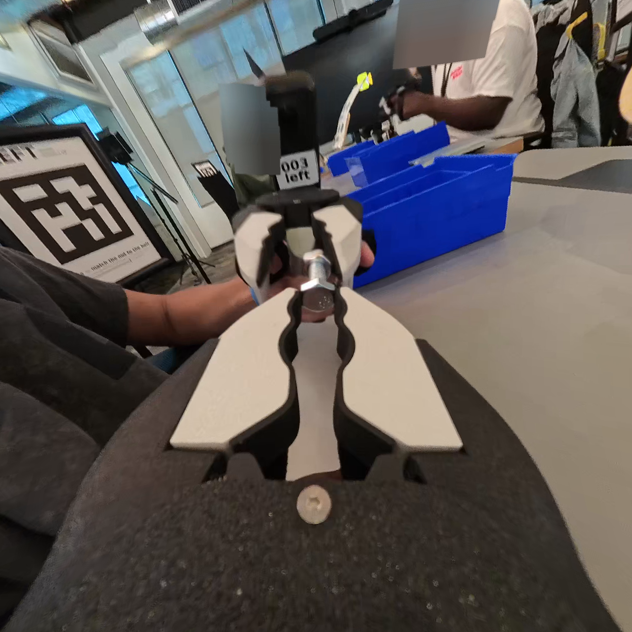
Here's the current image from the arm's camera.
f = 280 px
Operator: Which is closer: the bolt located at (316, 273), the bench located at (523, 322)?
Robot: the bolt
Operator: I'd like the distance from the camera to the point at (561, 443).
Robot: 173 mm
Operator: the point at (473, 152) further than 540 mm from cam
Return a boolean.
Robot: true
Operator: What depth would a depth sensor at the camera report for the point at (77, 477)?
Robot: 201 mm
